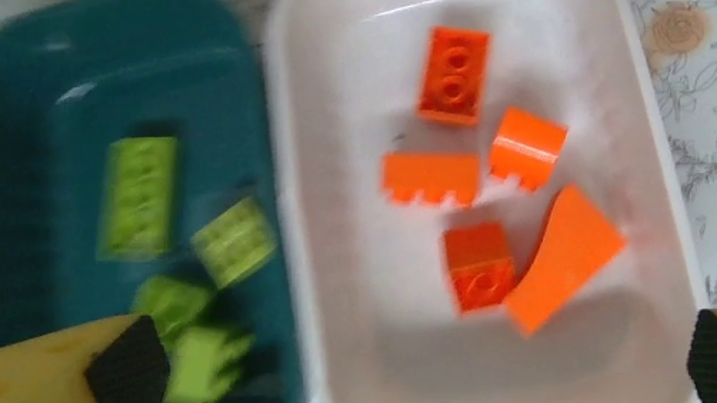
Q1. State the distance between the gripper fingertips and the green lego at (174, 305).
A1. 23.5 cm.

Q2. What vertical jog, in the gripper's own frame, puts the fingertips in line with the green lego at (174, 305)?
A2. 13.0 cm down.

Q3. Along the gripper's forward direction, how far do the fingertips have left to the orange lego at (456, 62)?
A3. 21.2 cm.

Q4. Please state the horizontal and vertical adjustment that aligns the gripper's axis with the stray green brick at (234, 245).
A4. 9.7 cm to the left, 10.7 cm down.

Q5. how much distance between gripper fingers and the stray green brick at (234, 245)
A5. 22.2 cm.

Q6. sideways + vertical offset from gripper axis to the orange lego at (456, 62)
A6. 1.9 cm to the right, 2.2 cm down.

